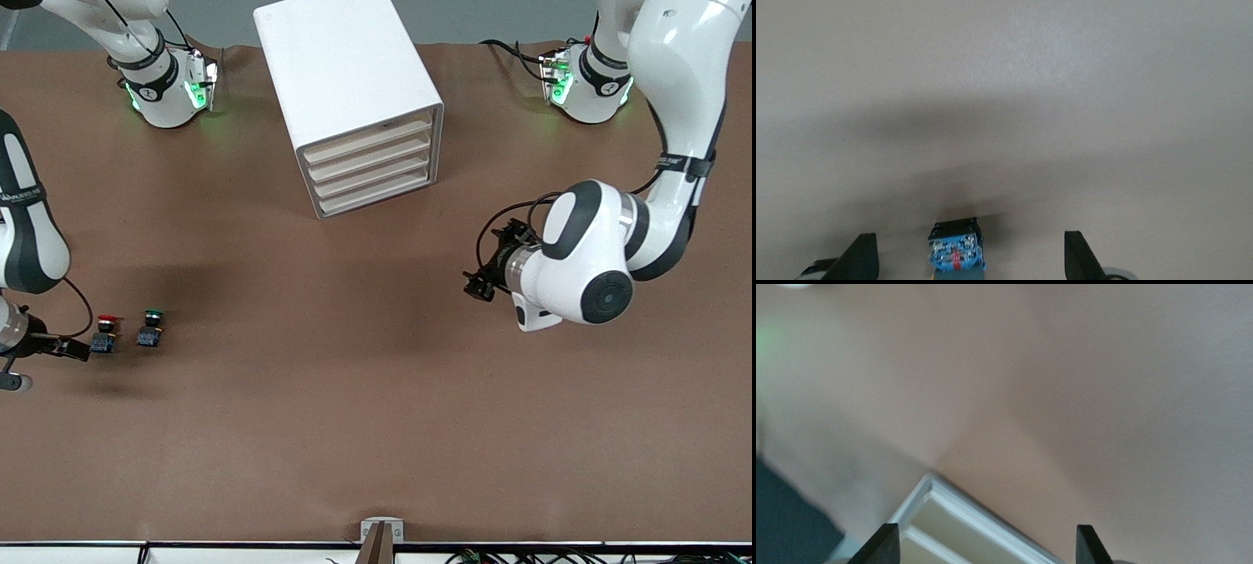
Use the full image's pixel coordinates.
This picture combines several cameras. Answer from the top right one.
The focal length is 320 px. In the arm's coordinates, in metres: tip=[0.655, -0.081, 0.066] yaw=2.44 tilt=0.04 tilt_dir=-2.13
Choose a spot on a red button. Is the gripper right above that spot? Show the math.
Red button: at (957, 261)
Where the gripper would land: (977, 193)
Offset right in the picture ≈ -0.012 m
Offset up in the picture ≈ -0.038 m
Picture right, in the arm's axes = (cos(yaw), sin(yaw)) = (cos(2.44), sin(2.44)) = (-0.764, 0.645)
Picture up, in the arm's axes = (-sin(yaw), cos(yaw)) = (-0.645, -0.764)
Move = offset right × picture right + offset up × picture up = -0.012 × (-0.764, 0.645) + (-0.038) × (-0.645, -0.764) = (0.034, 0.021) m
Goal = tip + move = (0.655, -0.081) + (0.034, 0.021) = (0.689, -0.060) m
Length of the move = √(0.034² + 0.021²) = 0.040 m
Lined up (within 0.02 m)? 0.040 ≥ 0.02, so no
